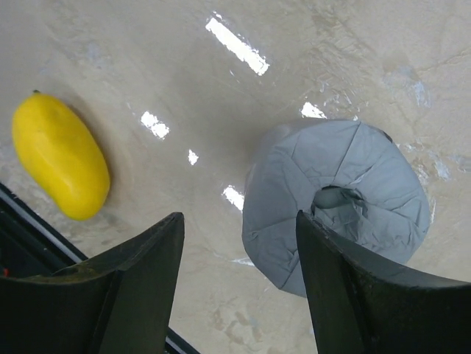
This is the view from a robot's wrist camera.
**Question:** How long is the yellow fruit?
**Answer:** 108 mm end to end.

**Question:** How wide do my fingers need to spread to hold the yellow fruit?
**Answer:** That'd be about 63 mm.

